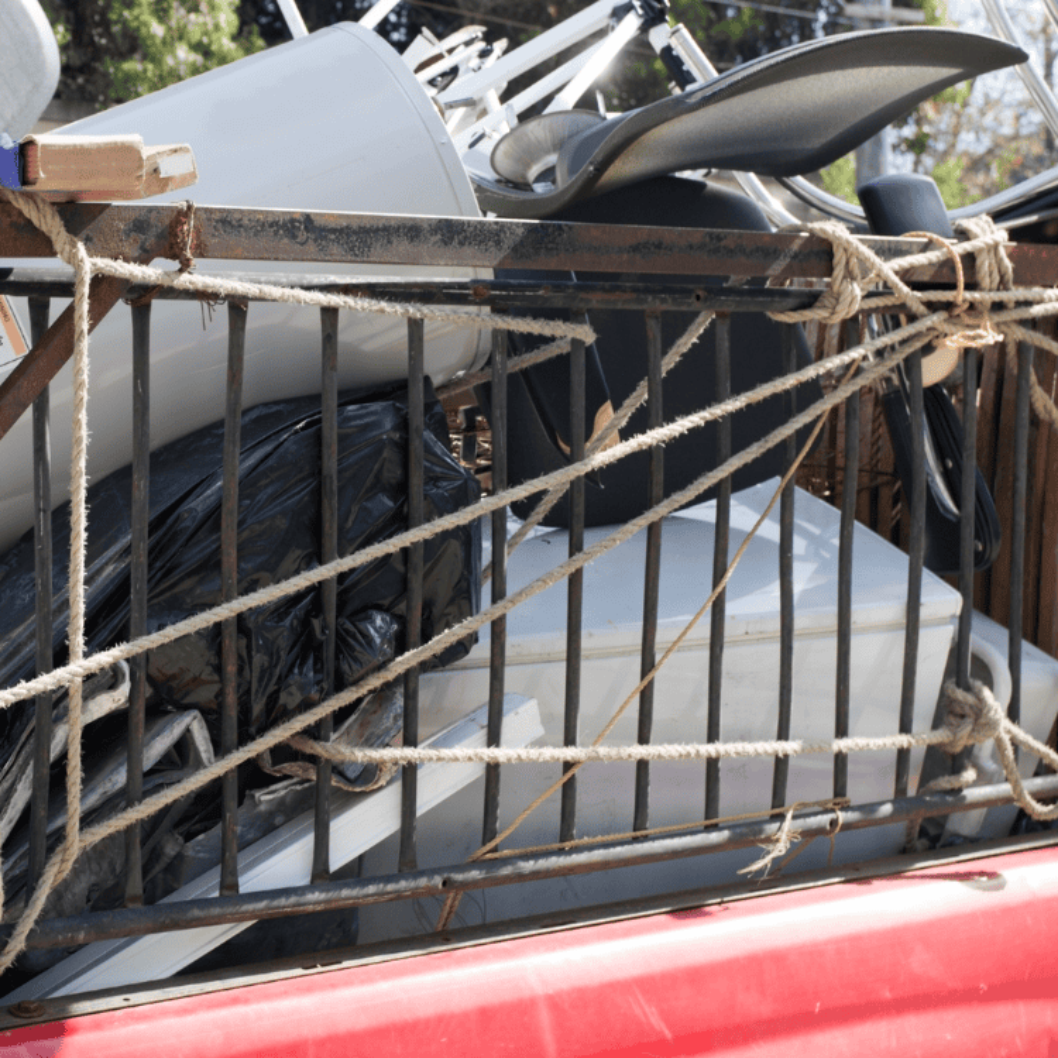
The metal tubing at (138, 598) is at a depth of 1.2 metres.
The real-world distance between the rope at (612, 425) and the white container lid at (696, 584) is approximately 0.3 metres.
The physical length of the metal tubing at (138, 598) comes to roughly 0.5 metres.
